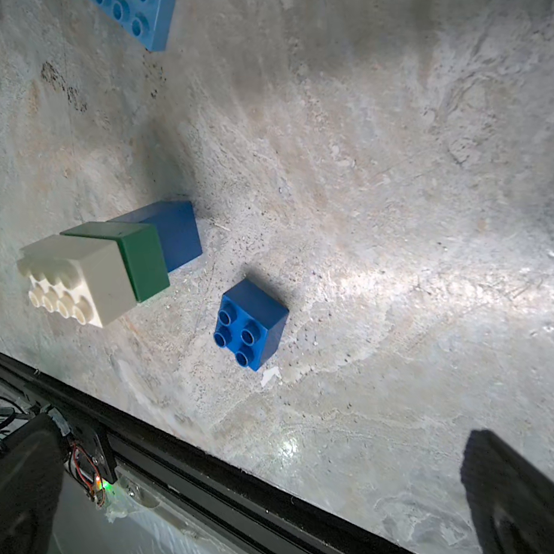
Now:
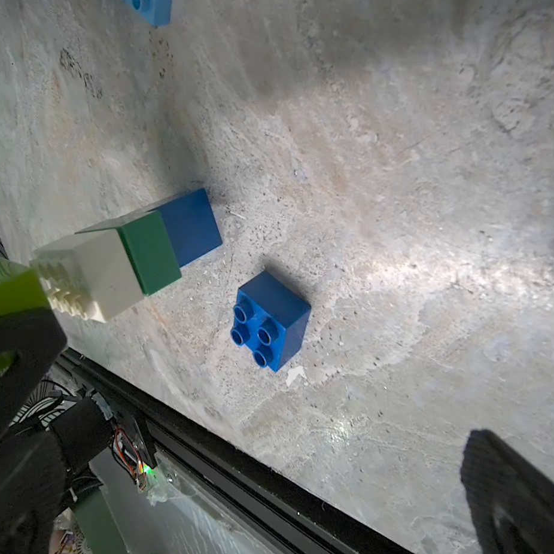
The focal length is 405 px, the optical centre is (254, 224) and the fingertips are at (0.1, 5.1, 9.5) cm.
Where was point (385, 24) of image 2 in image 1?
[364, 71]
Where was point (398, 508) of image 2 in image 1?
[362, 493]
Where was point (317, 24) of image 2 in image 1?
[306, 65]
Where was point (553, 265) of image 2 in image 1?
[493, 270]
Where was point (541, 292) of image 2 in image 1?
[484, 292]
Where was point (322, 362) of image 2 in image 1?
[297, 361]
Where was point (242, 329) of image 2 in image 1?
[224, 332]
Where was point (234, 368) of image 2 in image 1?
[209, 372]
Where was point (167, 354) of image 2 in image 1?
[136, 363]
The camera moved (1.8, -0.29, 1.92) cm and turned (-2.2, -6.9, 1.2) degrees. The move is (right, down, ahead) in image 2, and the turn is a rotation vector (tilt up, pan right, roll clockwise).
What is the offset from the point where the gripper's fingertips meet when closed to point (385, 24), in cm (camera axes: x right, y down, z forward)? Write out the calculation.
Match in image 1: (364, 71)
Lens distortion: small
With the camera's turn undone = (364, 71) rotated by (2.2, 6.9, -1.2) degrees = (417, 43)
Disparity in x = 417 - 385 = 32 px
Pixels from centre = 417 - 254 = 163 px
Depth = (focal length * move right - pixels from centre * move ahead) / disparity = (405 * 1.8 - 163 * 1.92) / 32 = (729 - 312.96) / 32 = 416.04 / 32 = 13.0 cm
Right of the camera: about 4.2 cm
Down from the camera: about -6.0 cm
Offset = (right, down, depth) - fingertips = (4.2, -6.0, 13.0) - (0.1, 5.1, 9.5) = (4.1, -11.1, 3.5) cm
Between the fingers? no
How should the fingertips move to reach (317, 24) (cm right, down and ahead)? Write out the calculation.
Match in image 1: (306, 65)
Lens distortion: small
With the camera's turn undone = (306, 65) rotated by (2.2, 6.9, -1.2) degrees = (354, 41)
Disparity in x = 354 - 317 = 37 px
Pixels from centre = 354 - 254 = 100 px
Depth = (focal length * move right - pixels from centre * move ahead) / disparity = (405 * 1.8 - 100 * 1.92) / 37 = (729 - 192) / 37 = 537 / 37 = 14.5 cm
Right of the camera: about 2.3 cm
Down from the camera: about -6.7 cm
Offset = (right, down, depth) - fingertips = (2.3, -6.7, 14.5) - (0.1, 5.1, 9.5) = (2.2, -11.8, 5.0) cm
Between the fingers? no
